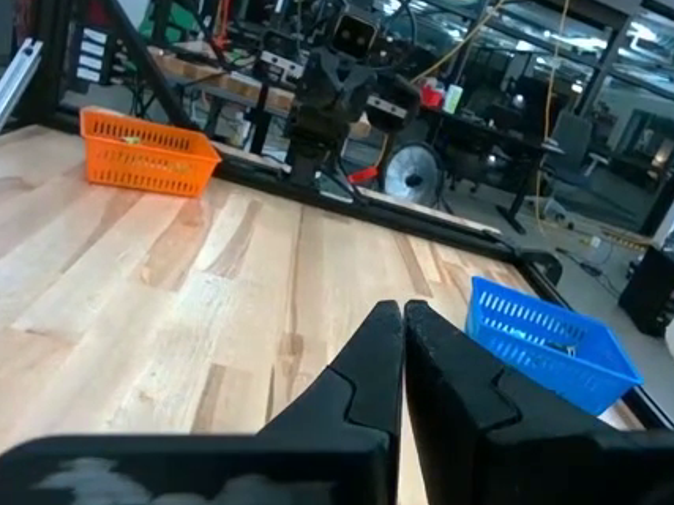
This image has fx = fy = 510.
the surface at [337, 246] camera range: 0.646 meters.
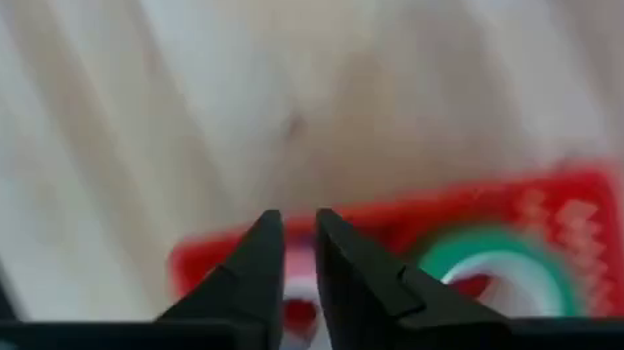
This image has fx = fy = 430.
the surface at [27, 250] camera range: 0.226 meters.
